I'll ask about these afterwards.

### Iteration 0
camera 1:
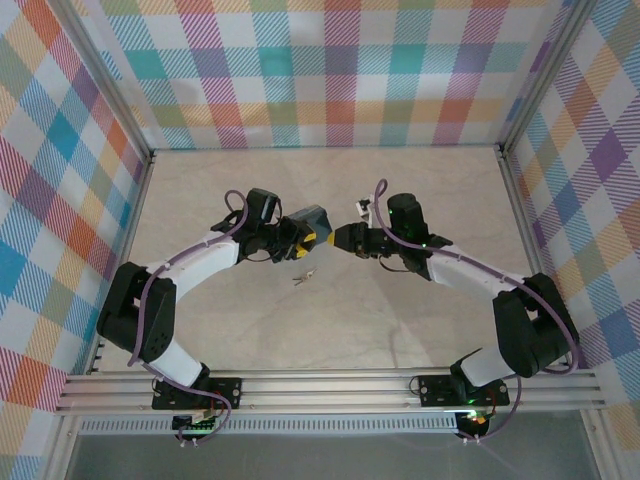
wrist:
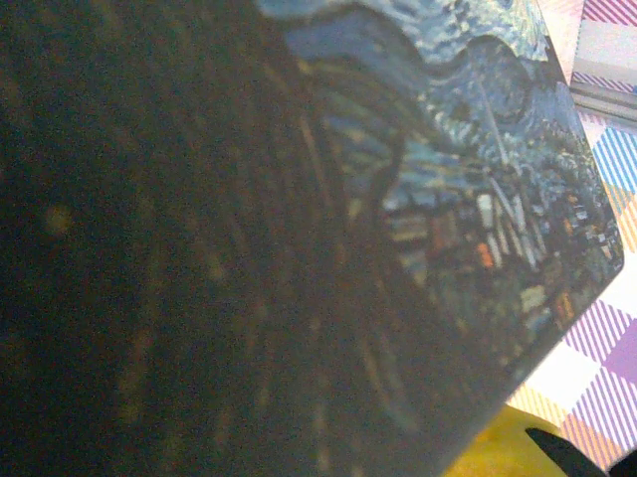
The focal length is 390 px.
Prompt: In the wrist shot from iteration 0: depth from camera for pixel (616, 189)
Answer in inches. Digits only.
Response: 24.7


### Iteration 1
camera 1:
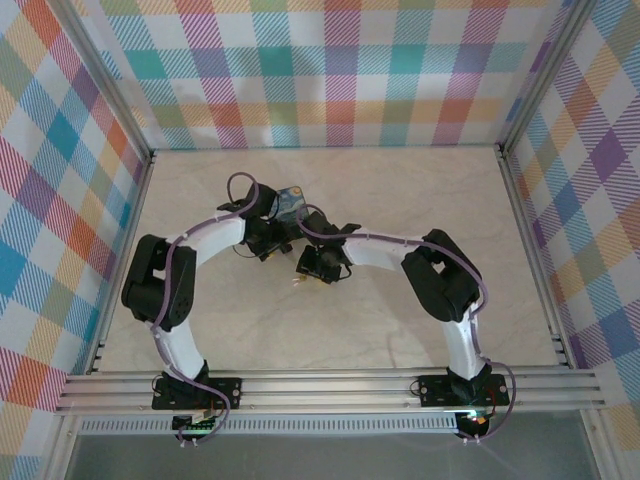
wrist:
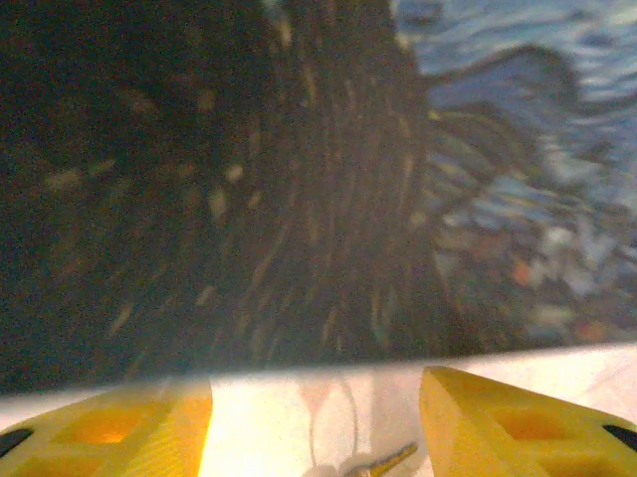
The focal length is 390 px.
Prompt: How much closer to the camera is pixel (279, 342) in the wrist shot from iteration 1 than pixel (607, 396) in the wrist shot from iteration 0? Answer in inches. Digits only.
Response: 21.2

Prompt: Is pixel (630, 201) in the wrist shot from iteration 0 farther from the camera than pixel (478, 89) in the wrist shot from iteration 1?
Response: yes

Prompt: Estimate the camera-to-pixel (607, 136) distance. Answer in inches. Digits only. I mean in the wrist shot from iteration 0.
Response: 25.5

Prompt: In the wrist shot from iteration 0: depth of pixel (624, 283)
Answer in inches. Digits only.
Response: 23.5

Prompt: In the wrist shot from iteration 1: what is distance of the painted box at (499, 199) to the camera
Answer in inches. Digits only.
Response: 1.7

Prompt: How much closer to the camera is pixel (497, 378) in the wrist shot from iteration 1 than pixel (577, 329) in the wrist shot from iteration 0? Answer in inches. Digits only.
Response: 16.8

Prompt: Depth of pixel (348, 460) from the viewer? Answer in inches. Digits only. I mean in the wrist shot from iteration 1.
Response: 6.4

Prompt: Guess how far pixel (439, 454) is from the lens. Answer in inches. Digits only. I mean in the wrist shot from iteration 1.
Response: 3.2

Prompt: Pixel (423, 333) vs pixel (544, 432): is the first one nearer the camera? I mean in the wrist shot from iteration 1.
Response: yes

